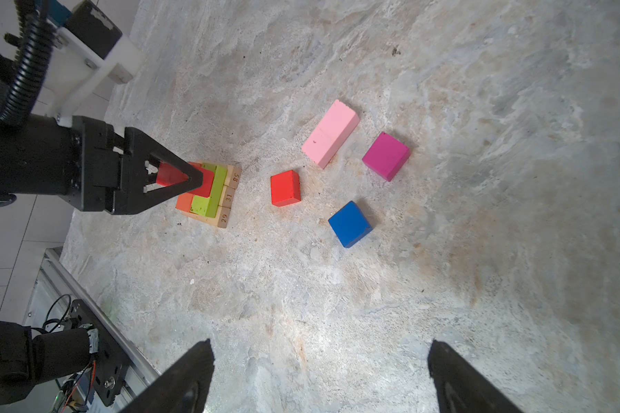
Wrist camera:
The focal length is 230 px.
What's the distance between the gripper's fingertips and the blue wooden cube? (Unit: meters) Round it.
0.13 meters
What's the distance between the gripper's fingertips and the plain tan wooden bars? (Unit: meters) Round it.
0.24 meters
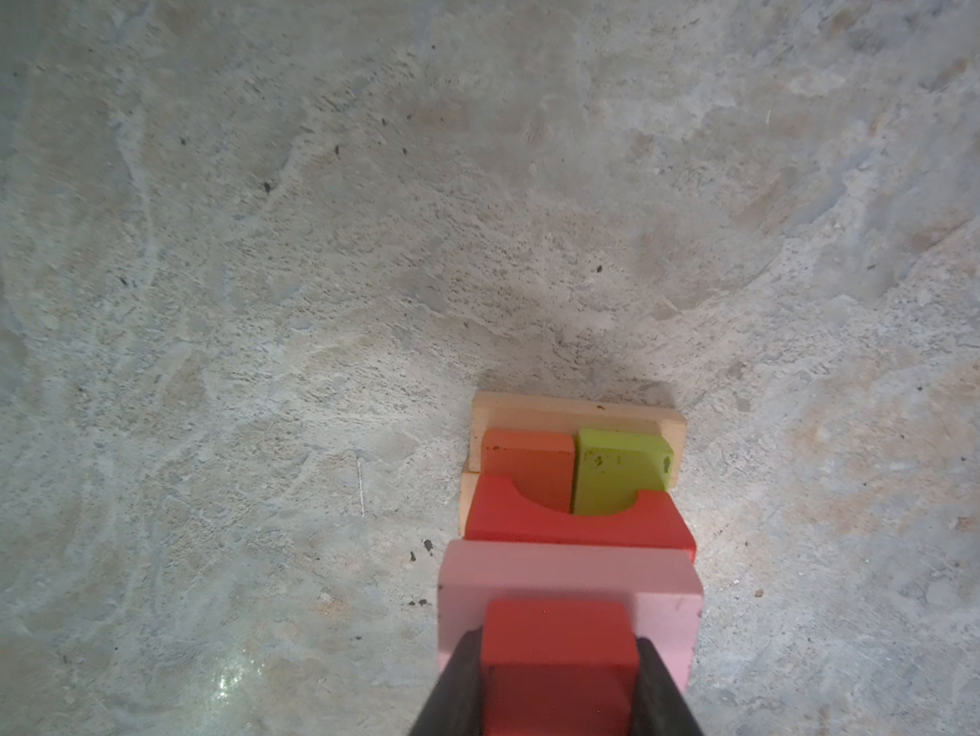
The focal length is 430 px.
What's the distance between the gripper's fingertips and the plain tan wooden bars? (Unit: meters) Round it.
0.07 meters
What's the distance between the gripper's fingertips and the red wooden arch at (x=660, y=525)? (Unit: meters) Round it.
0.04 meters
